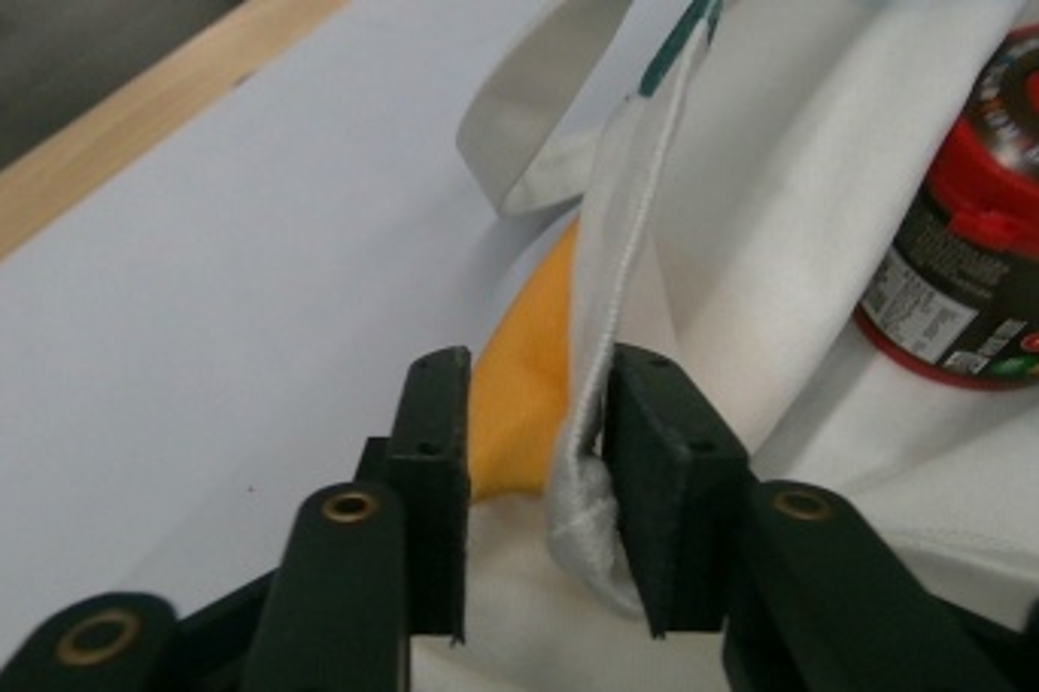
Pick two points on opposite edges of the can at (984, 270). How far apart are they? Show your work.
Actual size: about 8.3 cm
Opposite edges: (984, 71), (984, 386)
Size in pixels = 386 - 71 = 315 px
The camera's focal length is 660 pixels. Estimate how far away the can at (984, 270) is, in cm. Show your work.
Depth = focal length * actual size / size in pixels = 660 * 8.3 / 315 = 17.4 cm
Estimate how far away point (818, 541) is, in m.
0.063
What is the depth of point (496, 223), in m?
0.251
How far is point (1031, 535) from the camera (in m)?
0.148
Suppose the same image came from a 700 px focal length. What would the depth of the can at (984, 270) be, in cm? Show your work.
Depth = focal length * actual size / size in pixels = 700 * 8.3 / 315 = 18.4 cm
